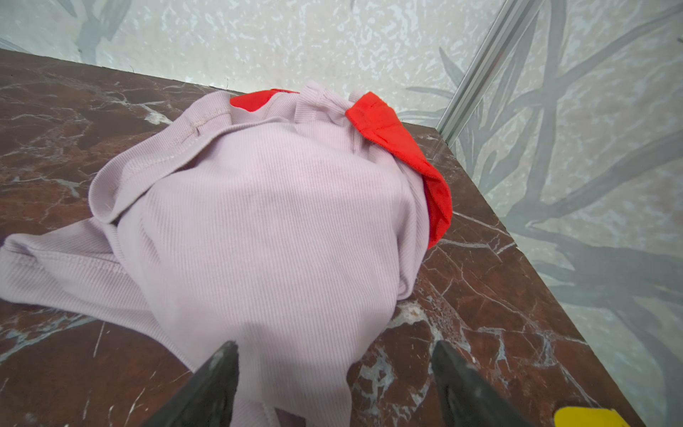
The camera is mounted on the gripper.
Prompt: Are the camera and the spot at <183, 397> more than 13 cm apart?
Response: No

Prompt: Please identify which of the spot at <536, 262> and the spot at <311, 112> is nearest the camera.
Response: The spot at <311, 112>

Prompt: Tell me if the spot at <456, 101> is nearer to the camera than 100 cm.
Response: Yes

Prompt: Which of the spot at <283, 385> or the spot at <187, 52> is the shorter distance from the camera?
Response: The spot at <283, 385>

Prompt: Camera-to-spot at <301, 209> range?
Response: 12.9 cm

